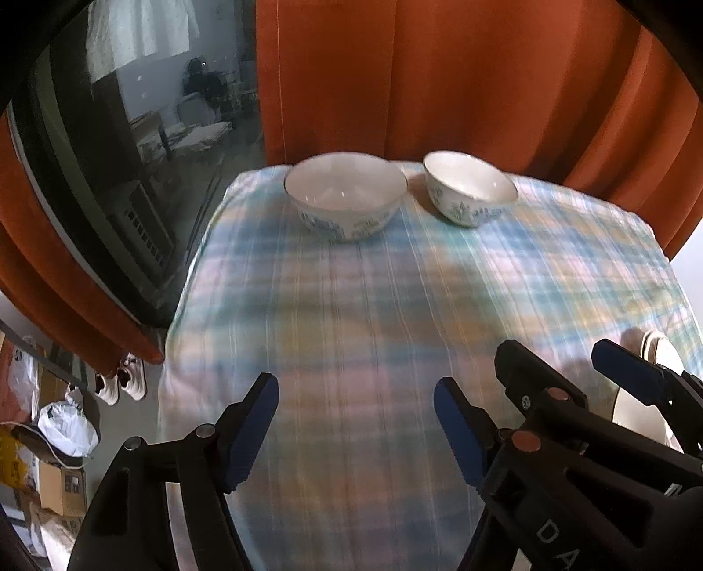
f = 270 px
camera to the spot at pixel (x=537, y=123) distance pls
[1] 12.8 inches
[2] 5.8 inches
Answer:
[1] 12.8 inches
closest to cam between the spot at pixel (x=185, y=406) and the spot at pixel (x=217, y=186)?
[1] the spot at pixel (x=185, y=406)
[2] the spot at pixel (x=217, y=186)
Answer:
[1] the spot at pixel (x=185, y=406)
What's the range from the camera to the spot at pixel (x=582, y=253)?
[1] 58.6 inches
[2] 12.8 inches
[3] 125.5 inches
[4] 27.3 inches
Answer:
[2] 12.8 inches
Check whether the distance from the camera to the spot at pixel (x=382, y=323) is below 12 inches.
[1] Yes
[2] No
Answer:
[1] Yes
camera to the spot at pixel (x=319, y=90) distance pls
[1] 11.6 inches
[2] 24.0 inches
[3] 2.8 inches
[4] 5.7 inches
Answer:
[1] 11.6 inches
